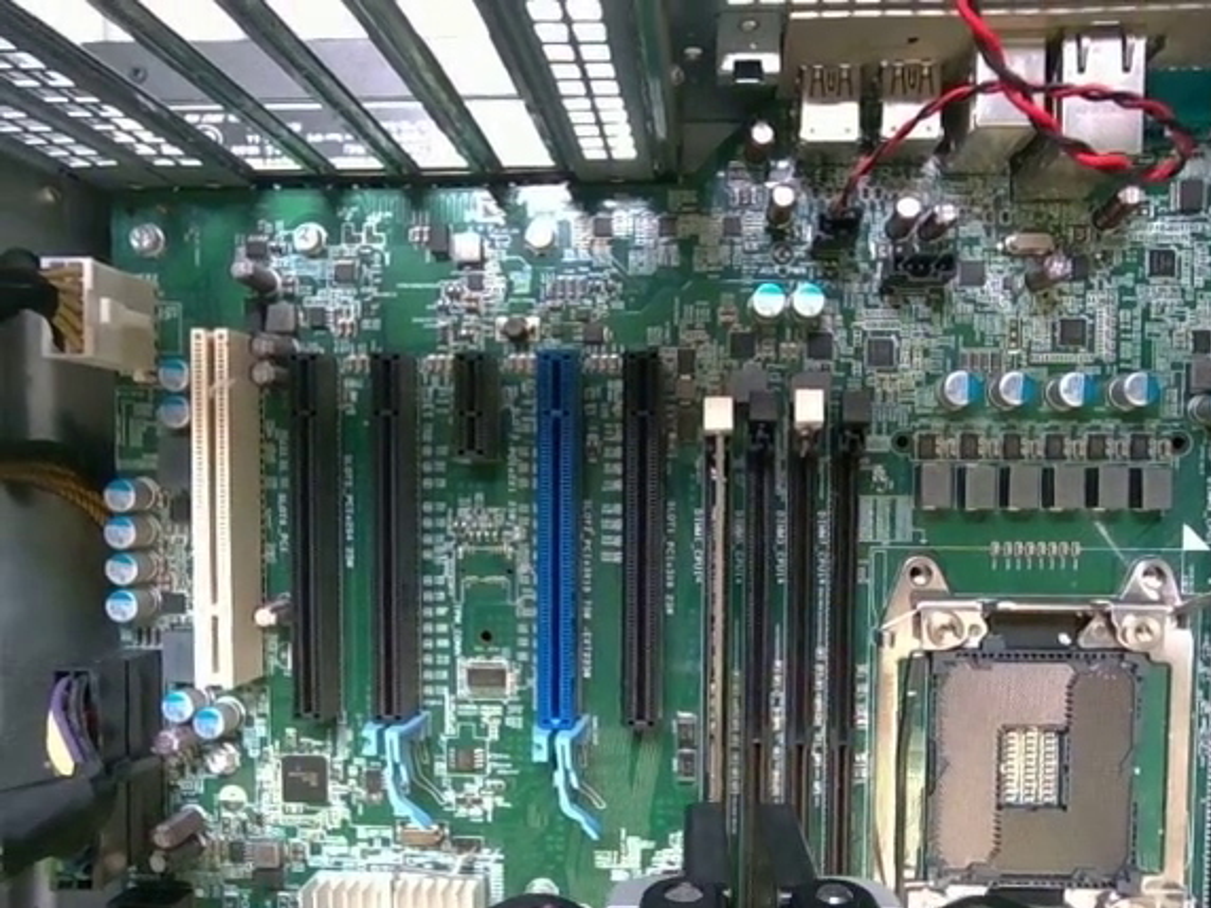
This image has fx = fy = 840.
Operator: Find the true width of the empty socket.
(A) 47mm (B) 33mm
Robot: (A)
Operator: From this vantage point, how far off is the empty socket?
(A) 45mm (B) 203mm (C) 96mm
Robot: (B)
